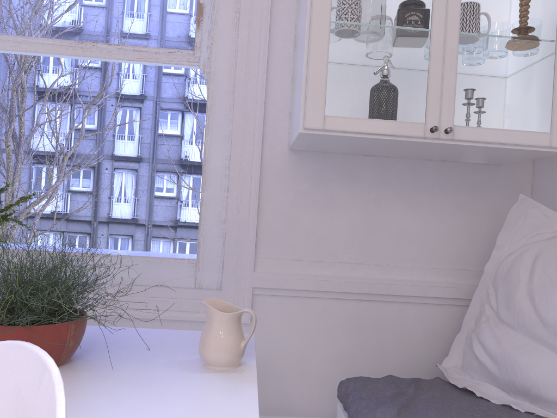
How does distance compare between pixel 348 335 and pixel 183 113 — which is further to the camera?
pixel 183 113

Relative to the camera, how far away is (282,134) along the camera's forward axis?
1.79 meters

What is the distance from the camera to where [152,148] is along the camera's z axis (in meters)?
5.05

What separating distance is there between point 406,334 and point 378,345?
4.3 inches

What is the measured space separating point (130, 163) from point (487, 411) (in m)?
4.39

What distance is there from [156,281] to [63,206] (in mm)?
3672

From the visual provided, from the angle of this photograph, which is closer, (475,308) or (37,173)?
(475,308)

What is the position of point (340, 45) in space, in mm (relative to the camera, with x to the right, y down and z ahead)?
(180, -476, 1404)

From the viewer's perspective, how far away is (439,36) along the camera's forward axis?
142 cm

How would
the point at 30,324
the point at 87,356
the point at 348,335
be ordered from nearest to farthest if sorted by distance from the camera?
the point at 30,324, the point at 87,356, the point at 348,335

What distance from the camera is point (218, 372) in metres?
1.12

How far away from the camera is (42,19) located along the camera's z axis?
6.17ft

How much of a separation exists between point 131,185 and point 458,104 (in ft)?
13.7

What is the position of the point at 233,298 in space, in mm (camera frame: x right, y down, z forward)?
(-167, 329, 1772)

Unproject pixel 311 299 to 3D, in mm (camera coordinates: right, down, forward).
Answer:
(122, 334, 1792)

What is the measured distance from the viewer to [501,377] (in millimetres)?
1429

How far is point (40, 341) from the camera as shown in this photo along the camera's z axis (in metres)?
1.02

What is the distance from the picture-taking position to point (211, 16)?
1905mm

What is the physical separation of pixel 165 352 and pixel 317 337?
71 cm

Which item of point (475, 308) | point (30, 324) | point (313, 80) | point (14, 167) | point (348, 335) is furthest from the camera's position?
point (14, 167)

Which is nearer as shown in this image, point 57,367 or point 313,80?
point 57,367

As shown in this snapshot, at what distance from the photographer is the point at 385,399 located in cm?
138

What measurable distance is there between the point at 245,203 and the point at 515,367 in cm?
101
